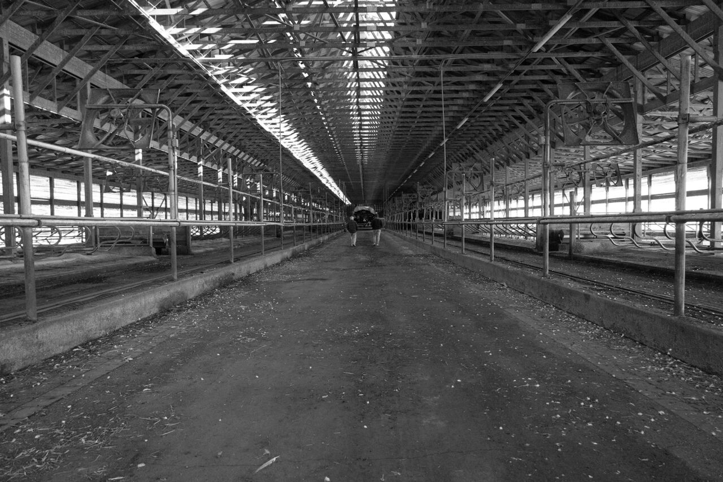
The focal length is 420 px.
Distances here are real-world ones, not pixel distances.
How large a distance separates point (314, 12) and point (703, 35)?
10.0m

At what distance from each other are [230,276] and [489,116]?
18312 mm

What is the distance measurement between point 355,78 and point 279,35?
368cm

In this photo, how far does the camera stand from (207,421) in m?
2.26

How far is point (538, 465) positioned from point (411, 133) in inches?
965

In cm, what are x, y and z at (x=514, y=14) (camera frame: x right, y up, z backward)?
(448, 662, -1232)

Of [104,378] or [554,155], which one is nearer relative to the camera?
[104,378]

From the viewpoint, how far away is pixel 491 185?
10633 millimetres

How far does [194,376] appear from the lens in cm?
296

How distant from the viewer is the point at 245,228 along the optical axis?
29062 millimetres

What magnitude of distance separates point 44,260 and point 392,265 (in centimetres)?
830

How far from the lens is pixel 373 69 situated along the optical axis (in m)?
14.7

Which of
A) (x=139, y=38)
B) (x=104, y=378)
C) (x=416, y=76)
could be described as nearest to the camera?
(x=104, y=378)

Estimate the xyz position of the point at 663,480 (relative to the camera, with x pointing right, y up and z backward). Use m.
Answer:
(1.24, -0.98, -1.72)

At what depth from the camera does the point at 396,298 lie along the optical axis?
19.6 ft

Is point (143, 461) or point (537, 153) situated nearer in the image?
point (143, 461)

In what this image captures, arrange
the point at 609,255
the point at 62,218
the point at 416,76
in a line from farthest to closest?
the point at 416,76, the point at 609,255, the point at 62,218

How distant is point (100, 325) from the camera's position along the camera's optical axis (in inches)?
157

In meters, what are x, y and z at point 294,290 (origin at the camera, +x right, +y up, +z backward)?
(-1.10, -0.80, -6.82)

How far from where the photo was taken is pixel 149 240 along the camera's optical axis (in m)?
12.4

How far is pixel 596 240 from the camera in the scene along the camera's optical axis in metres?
11.7

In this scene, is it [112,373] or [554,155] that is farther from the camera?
[554,155]

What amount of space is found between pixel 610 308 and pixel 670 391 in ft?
5.19
